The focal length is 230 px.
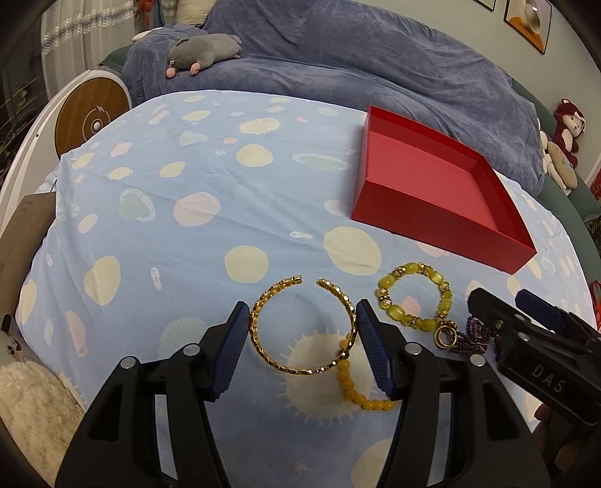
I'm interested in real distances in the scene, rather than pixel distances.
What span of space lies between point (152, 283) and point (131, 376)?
0.377 ft

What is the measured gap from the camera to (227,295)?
15.8 centimetres

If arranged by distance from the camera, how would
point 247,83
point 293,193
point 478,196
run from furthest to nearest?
point 247,83 > point 478,196 > point 293,193

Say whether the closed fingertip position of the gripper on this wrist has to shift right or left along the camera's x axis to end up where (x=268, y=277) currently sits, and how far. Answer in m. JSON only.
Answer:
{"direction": "left", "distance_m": 0.024}

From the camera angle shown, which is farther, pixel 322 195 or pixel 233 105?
pixel 233 105

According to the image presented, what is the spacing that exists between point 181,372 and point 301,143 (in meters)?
0.303

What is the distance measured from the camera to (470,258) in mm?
209

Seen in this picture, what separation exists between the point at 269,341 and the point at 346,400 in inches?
2.55

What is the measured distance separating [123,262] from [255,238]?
0.406 feet

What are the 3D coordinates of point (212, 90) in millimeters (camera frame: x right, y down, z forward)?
(-214, -371, 441)

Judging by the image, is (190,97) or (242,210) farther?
(190,97)

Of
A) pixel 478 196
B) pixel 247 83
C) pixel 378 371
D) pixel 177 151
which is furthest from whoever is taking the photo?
pixel 247 83

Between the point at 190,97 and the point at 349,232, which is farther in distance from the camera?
the point at 190,97

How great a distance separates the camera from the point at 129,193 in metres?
0.207

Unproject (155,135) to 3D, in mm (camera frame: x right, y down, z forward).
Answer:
(-233, -173, 287)

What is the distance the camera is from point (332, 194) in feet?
0.784

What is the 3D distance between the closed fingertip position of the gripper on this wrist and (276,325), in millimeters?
33

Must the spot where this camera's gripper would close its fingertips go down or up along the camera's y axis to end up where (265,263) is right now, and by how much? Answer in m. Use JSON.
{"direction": "up", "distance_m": 0.019}

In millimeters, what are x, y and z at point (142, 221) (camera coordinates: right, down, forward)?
(-154, -22, 186)

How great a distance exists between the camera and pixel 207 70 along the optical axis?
742mm

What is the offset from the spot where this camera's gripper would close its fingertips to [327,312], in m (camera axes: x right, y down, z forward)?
(0.019, 0.015, 0.030)

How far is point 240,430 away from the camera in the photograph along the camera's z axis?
103 millimetres

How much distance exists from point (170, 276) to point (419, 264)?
0.212m

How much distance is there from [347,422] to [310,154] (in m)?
0.286

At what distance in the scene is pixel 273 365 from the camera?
0.395 ft

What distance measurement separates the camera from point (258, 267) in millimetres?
175

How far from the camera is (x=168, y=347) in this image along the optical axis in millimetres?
127
